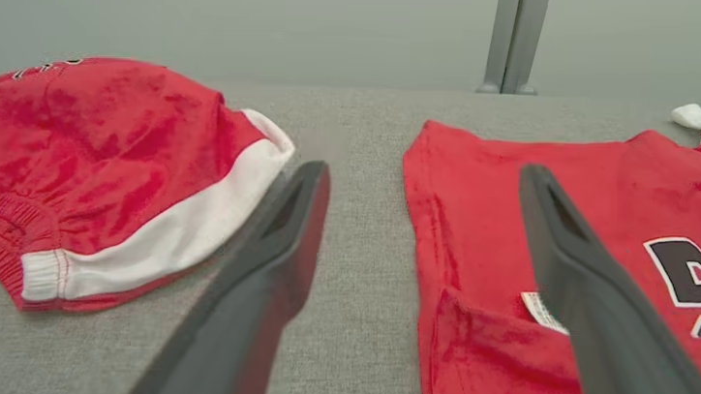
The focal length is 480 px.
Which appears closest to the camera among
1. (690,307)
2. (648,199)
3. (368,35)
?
(690,307)

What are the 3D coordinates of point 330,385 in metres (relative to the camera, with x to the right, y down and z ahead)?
(-0.008, 0.081, 0.214)

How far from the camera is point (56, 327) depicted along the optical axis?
240 mm

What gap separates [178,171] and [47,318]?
9.0 cm

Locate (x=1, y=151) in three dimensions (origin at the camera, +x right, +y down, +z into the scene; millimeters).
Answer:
(-221, -30, 321)

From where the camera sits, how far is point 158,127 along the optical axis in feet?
0.913

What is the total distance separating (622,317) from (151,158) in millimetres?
267

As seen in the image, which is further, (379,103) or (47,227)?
(379,103)

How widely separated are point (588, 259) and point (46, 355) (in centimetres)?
23.9

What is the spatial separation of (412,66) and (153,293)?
0.572 meters

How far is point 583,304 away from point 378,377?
0.516ft

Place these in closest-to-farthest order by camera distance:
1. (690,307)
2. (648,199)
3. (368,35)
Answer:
1. (690,307)
2. (648,199)
3. (368,35)

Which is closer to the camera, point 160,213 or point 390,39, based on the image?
point 160,213

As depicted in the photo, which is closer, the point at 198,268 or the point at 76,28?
the point at 198,268

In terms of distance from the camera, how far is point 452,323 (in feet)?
0.678

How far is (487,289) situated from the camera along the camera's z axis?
0.239m

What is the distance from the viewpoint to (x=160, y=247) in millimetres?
244

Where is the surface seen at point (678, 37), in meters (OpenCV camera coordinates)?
(0.523, -0.254, 0.672)

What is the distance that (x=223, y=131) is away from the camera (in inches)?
10.75

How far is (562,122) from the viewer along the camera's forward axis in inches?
15.47

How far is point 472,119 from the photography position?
0.391m

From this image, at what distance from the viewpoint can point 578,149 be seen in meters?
0.339

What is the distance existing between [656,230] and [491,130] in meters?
0.149
